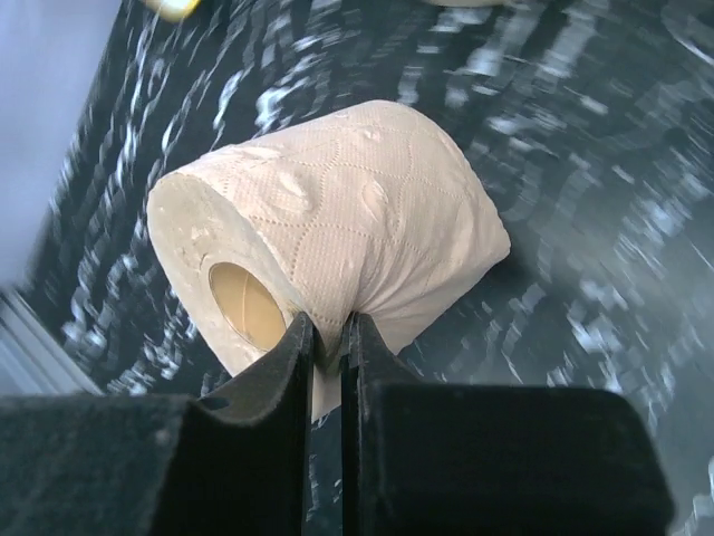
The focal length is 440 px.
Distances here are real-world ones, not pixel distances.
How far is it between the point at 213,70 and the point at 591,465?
468 millimetres

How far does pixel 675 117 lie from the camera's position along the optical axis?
258mm

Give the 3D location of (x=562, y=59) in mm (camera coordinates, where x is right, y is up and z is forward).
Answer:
(135, 140, 286)

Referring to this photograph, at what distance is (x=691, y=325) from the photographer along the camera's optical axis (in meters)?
0.253

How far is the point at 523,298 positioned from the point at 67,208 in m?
0.520

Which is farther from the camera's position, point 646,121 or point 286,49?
point 286,49

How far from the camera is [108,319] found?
1.579 ft

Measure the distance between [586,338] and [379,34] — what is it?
272mm

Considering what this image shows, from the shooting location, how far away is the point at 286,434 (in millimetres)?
69

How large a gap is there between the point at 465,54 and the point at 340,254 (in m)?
0.254

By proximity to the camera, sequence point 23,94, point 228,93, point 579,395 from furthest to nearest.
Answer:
point 23,94 → point 228,93 → point 579,395

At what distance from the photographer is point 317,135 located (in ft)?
0.488

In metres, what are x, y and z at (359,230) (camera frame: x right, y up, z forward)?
(0.001, 0.013, 0.133)

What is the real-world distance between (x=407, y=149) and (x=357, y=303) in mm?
60

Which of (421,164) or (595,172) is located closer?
(421,164)

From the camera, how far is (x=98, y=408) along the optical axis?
0.033 m

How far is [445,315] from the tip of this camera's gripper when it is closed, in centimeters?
18.3

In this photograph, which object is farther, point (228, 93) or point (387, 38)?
point (228, 93)

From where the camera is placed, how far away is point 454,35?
0.318 meters

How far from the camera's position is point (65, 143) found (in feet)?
1.763

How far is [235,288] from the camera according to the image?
0.175m

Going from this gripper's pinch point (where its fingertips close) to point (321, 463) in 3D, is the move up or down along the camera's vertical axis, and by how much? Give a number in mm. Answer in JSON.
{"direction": "down", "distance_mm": 140}

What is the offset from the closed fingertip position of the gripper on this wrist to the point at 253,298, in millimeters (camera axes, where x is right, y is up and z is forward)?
(-34, 6, 27)

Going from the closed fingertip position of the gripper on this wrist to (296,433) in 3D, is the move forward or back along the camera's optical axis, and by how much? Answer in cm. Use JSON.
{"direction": "back", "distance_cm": 6.7}

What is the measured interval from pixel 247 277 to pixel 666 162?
0.833ft

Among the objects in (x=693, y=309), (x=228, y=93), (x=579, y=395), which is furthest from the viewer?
(x=228, y=93)

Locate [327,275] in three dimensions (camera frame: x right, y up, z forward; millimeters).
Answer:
(-9, -1, 126)
